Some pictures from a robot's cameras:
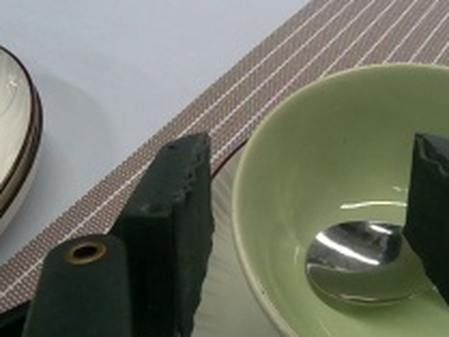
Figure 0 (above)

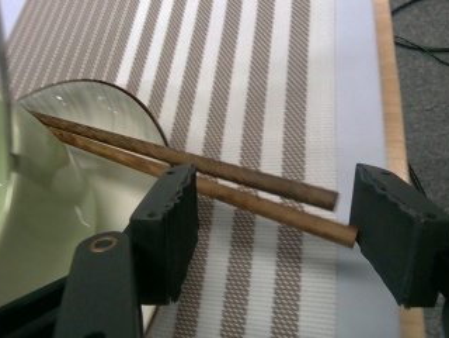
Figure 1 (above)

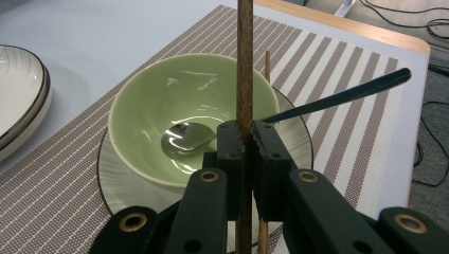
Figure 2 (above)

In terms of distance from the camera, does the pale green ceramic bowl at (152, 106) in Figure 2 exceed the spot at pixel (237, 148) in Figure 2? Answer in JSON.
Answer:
{"value": true}
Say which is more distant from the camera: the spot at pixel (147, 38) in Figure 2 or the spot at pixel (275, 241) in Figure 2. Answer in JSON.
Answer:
{"value": "spot at pixel (147, 38) in Figure 2"}
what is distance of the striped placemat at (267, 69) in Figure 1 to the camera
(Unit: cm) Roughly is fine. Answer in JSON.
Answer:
{"value_cm": 18}
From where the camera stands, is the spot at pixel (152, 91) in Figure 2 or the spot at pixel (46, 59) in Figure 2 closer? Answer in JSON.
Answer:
{"value": "spot at pixel (152, 91) in Figure 2"}
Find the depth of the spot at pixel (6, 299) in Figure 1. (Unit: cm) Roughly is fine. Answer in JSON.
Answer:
{"value_cm": 10}
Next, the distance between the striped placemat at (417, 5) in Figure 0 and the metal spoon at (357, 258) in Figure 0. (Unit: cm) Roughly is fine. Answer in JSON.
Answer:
{"value_cm": 23}
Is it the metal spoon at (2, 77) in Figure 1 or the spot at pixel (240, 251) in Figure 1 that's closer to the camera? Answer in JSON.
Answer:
{"value": "spot at pixel (240, 251) in Figure 1"}
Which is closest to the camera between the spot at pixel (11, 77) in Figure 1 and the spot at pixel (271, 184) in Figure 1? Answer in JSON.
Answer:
{"value": "spot at pixel (271, 184) in Figure 1"}
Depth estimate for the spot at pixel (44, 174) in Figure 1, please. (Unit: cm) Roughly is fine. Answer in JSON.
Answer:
{"value_cm": 12}
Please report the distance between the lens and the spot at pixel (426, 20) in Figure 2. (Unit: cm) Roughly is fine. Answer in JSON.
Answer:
{"value_cm": 154}
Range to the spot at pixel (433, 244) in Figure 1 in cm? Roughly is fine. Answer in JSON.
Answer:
{"value_cm": 6}
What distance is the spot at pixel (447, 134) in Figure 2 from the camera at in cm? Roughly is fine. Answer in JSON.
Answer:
{"value_cm": 101}
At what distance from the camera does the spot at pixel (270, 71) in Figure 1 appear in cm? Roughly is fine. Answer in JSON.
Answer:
{"value_cm": 18}
